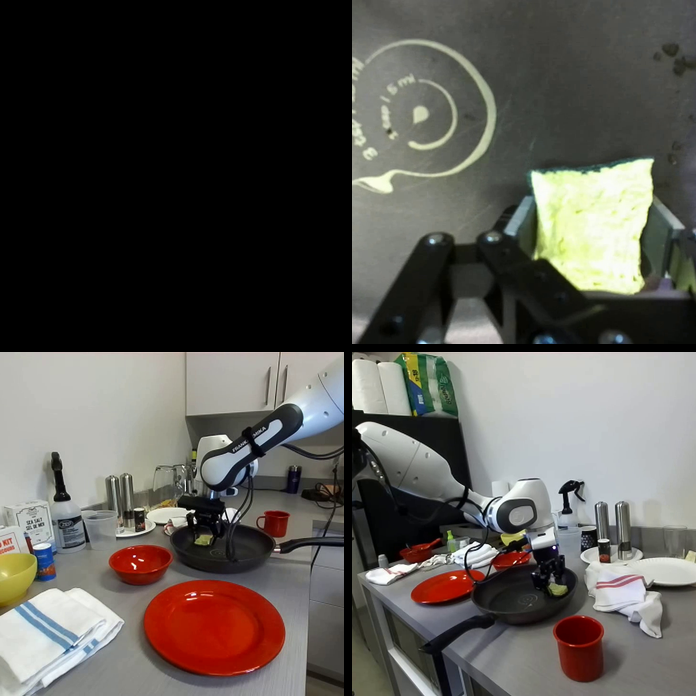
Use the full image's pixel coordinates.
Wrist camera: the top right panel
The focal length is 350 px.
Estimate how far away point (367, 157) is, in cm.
14.8
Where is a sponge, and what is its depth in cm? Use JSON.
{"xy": [593, 224], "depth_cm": 14.8}
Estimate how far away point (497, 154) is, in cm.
15.2
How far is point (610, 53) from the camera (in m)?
0.139
